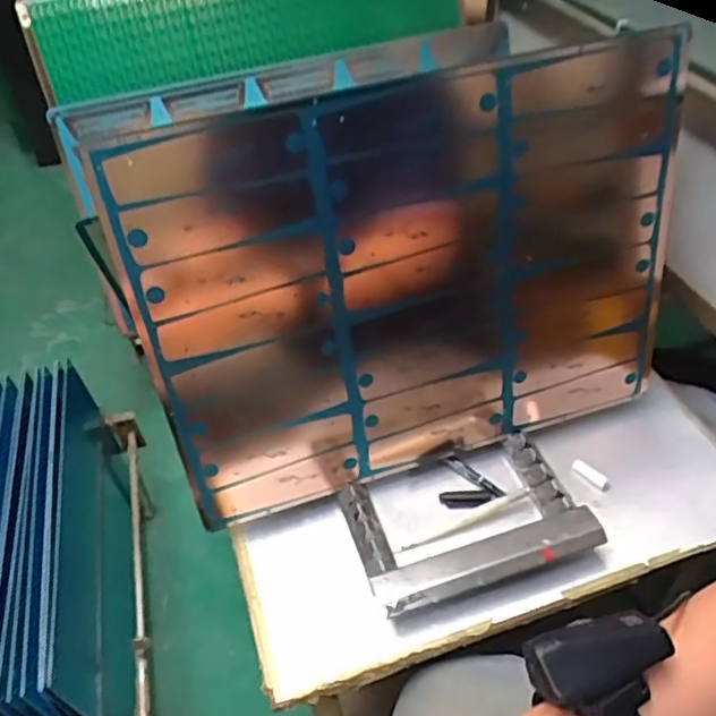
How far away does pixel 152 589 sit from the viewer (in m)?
1.116

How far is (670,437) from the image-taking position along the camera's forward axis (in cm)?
68.7

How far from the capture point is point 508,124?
1.809 feet

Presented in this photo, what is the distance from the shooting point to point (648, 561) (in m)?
0.591

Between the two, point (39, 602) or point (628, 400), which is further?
point (39, 602)

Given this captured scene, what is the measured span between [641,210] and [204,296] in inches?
14.44

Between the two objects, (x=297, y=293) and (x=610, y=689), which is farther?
(x=297, y=293)

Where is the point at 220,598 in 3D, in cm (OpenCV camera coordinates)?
(-21.8, 38.2, 111.6)

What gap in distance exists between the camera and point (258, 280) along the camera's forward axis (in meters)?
0.516

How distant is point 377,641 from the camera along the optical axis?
571 mm

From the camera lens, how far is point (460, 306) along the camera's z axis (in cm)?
59.7

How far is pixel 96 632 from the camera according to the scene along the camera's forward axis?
3.071 feet

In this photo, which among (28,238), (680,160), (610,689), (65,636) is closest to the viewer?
(610,689)

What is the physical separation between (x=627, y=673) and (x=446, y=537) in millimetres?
283

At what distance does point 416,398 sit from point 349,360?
7.9 cm

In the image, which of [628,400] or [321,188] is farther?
[628,400]

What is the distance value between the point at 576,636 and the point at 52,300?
5.242ft

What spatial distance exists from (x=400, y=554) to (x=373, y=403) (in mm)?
134

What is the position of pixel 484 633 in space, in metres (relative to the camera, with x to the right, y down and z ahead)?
(0.101, 0.220, 0.562)

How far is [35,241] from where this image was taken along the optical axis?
175.0 centimetres

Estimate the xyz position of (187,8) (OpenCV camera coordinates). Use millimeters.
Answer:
(-195, -400, 804)

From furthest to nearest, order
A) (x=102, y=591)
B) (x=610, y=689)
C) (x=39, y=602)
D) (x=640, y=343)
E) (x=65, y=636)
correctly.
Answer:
1. (x=102, y=591)
2. (x=65, y=636)
3. (x=39, y=602)
4. (x=640, y=343)
5. (x=610, y=689)

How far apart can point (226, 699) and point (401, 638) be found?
564mm
